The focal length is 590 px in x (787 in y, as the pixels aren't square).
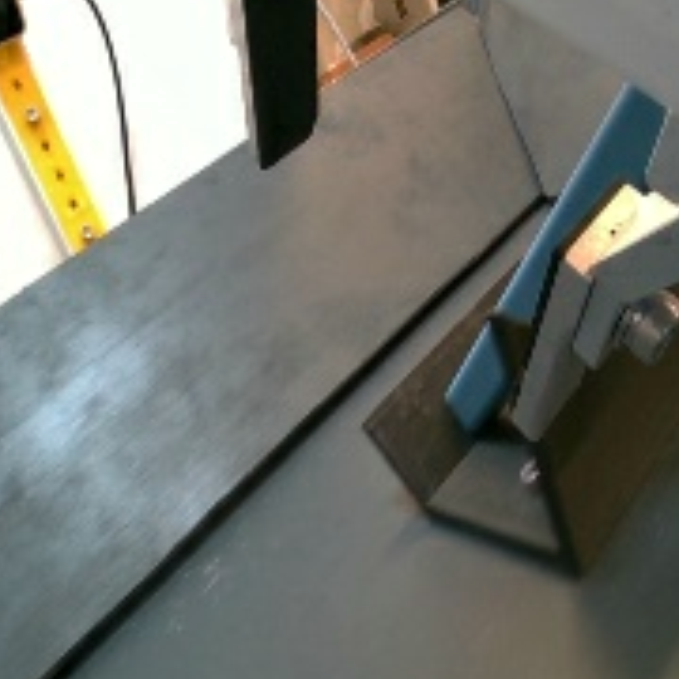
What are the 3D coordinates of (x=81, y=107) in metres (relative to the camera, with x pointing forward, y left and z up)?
(0.537, 0.230, 0.155)

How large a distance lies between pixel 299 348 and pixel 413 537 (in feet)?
0.601

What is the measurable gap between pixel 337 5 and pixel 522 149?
2.912 meters

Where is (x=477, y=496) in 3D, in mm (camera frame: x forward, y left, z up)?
(239, -57, -48)

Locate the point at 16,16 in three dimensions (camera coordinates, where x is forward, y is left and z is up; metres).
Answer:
(0.469, 0.249, 0.187)

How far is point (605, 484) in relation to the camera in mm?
195

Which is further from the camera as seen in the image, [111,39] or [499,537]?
[111,39]

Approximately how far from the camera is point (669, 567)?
0.175 meters

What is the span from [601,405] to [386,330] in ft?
0.791

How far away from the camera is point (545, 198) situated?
1.676 ft

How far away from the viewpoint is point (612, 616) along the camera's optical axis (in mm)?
173

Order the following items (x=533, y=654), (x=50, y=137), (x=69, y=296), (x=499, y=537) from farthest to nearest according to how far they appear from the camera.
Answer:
(x=50, y=137), (x=69, y=296), (x=499, y=537), (x=533, y=654)

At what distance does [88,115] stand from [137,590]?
34.8cm

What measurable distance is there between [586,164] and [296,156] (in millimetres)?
366

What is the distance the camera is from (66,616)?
0.326 metres

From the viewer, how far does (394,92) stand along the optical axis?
558 millimetres

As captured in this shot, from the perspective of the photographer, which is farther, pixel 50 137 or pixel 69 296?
pixel 50 137

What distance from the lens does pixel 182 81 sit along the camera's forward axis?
575 millimetres

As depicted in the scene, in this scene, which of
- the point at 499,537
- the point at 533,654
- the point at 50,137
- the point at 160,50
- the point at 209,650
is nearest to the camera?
the point at 533,654

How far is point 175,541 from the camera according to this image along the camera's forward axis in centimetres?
34.7

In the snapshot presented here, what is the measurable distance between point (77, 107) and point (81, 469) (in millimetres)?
283

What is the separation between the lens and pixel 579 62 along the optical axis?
1.616 ft
